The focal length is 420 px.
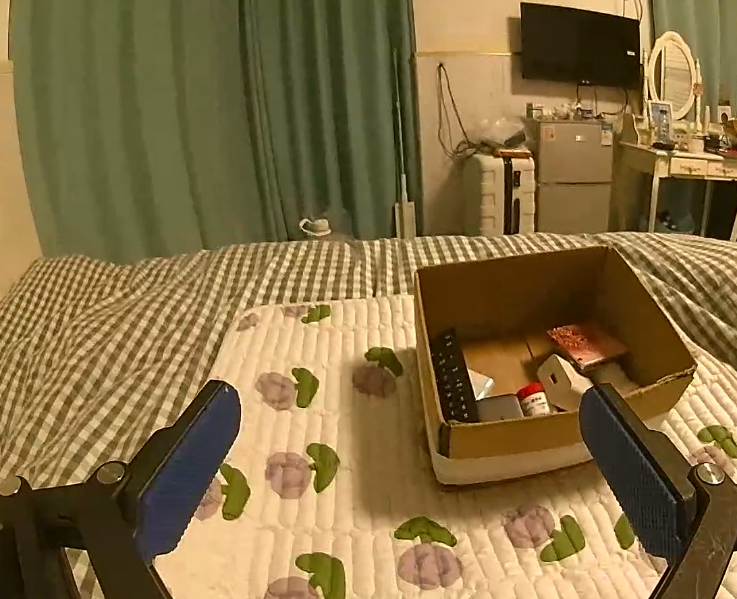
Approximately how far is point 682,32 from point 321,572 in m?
2.823

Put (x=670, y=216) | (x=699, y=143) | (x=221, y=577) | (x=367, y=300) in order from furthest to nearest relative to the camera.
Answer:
(x=670, y=216), (x=699, y=143), (x=367, y=300), (x=221, y=577)

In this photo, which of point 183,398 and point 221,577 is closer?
point 221,577

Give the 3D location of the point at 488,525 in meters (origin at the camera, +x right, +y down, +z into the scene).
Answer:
(0.091, 0.182, 0.288)

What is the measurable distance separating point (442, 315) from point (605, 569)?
11.77 inches

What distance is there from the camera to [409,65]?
1.926 metres

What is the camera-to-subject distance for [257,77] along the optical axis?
1974mm

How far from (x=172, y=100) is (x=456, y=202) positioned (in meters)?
1.552

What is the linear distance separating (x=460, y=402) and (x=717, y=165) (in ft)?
7.284

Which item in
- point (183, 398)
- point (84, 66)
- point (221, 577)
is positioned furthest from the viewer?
point (84, 66)

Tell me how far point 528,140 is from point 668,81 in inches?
42.19

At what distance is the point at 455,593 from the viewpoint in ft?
0.760

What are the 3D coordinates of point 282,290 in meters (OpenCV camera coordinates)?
(-0.118, -0.012, 0.565)

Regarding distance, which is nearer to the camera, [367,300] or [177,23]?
[367,300]

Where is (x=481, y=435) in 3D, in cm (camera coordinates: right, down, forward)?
(7.5, 9.3, 26.5)

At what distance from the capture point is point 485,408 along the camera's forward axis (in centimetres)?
34.5

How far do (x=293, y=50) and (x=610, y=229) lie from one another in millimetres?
2063

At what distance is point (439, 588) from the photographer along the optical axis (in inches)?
9.32

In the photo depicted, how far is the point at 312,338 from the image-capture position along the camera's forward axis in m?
0.479

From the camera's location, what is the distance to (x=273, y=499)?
30.2 centimetres

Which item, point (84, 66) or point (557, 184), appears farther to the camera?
point (557, 184)

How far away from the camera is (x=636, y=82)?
171.6 cm

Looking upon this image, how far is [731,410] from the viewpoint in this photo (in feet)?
0.933
